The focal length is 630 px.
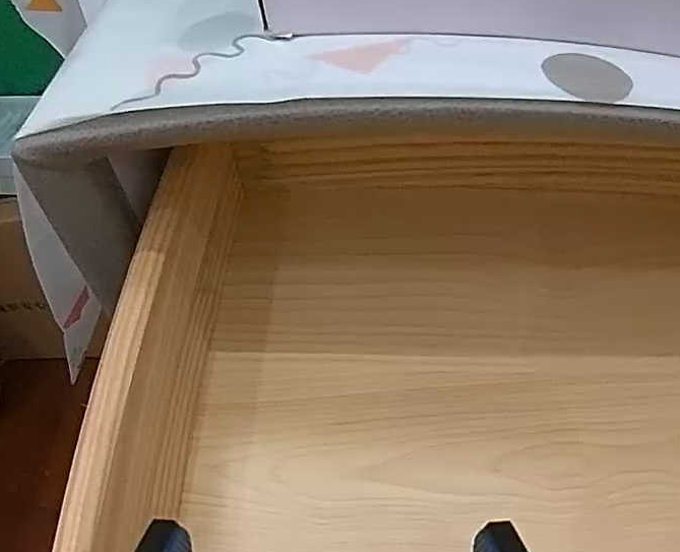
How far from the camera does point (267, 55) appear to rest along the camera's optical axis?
216 mm

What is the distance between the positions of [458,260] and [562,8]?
0.158 m

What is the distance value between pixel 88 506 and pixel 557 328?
22.8 centimetres

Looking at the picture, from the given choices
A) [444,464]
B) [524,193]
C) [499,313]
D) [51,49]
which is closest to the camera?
[444,464]

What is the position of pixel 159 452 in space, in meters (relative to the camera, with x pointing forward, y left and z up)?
(0.236, 0.073, -0.070)

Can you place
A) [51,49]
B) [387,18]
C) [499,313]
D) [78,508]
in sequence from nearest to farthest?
[78,508], [387,18], [499,313], [51,49]

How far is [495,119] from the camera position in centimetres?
19.1

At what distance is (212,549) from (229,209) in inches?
7.18

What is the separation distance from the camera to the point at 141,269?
0.807 feet

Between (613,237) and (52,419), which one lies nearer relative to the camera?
(613,237)

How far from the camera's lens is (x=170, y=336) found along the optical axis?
0.255 metres

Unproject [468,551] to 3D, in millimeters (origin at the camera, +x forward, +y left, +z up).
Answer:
(232, -53, -110)

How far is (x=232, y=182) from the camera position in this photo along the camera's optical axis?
13.76 inches

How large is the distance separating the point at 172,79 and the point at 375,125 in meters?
0.076

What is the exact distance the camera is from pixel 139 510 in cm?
21.2

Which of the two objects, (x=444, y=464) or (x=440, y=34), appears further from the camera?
(x=444, y=464)

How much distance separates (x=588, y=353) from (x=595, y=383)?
0.056ft

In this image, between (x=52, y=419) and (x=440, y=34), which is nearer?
(x=440, y=34)

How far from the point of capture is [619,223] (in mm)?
339

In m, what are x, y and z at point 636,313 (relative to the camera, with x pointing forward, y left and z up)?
(0.298, -0.153, -0.016)

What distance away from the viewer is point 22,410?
66.8cm

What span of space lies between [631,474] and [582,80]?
167 mm

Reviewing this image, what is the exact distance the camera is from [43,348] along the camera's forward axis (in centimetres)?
68.7
